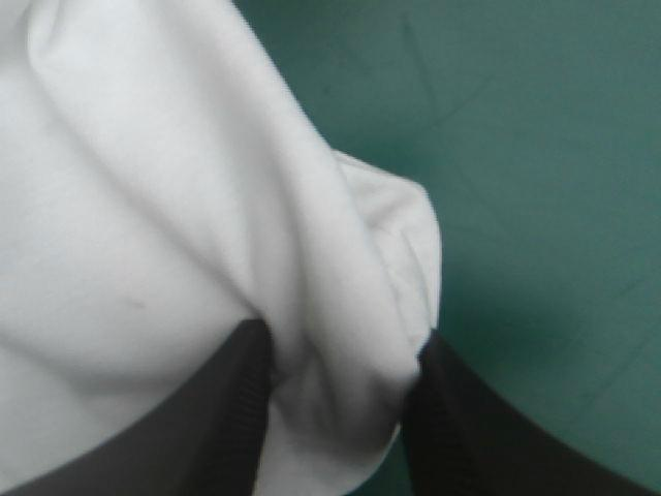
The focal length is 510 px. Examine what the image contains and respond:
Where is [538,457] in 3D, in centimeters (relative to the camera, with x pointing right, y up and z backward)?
(2.8, -3.1, -6.9)

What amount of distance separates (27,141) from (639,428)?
16.0 cm

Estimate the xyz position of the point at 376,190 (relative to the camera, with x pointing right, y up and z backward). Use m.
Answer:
(0.011, 0.008, -0.122)

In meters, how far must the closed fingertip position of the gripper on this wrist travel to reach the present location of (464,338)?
0.032

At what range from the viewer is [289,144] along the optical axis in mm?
111

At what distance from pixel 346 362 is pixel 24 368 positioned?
8.1 centimetres

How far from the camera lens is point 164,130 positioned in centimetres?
12.0

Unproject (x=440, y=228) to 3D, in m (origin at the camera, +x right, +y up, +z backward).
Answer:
(0.026, -0.001, -0.121)

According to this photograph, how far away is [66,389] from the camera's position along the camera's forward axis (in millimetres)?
129

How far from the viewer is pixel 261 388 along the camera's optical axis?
0.356 feet

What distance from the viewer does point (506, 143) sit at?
0.382 feet

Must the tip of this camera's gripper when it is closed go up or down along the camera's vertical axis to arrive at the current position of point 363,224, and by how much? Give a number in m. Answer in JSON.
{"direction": "up", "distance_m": 0.032}

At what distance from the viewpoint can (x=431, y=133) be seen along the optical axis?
0.384 ft

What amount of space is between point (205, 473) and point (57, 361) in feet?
0.262

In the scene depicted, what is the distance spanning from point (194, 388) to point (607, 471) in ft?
0.205

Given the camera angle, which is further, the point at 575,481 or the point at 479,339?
the point at 479,339

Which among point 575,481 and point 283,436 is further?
point 283,436

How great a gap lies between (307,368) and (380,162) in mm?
52

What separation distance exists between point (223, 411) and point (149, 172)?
0.063 metres

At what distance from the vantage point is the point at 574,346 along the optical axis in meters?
0.122

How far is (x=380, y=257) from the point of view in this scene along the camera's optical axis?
4.44 inches

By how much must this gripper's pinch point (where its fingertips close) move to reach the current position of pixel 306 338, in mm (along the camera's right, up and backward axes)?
(-7, 5, 2)

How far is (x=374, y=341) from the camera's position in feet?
0.359

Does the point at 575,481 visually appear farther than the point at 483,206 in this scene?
No

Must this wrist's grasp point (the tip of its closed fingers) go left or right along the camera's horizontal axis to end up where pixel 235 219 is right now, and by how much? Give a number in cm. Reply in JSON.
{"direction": "left", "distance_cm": 2.3}
